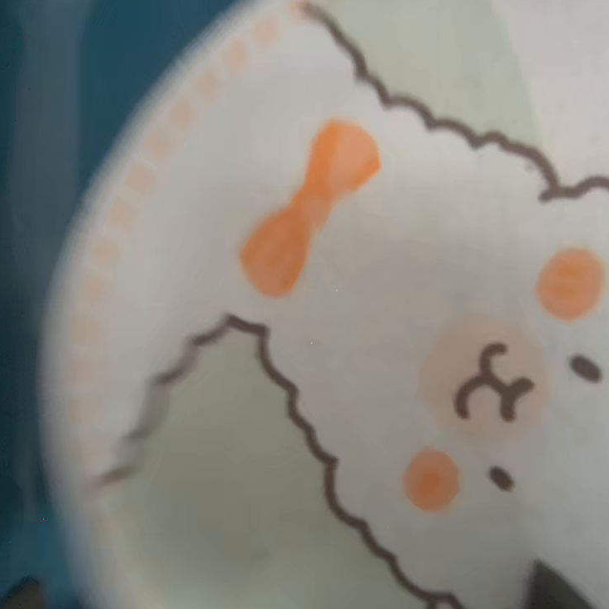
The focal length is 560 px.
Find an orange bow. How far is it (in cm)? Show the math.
Location: (344, 159)
Endpoints: (257, 288), (363, 129)
Span in pixels = √((363 - 257)² + (288 - 129)²) = 191 px
Real span ≈ 3.3 cm
Distance from the camera = focal length · real span / span in pixels = 560 · 3.3 / 191 = 9.7 cm
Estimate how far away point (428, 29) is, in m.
0.10
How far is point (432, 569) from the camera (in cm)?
9.1
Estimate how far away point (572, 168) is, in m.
0.09
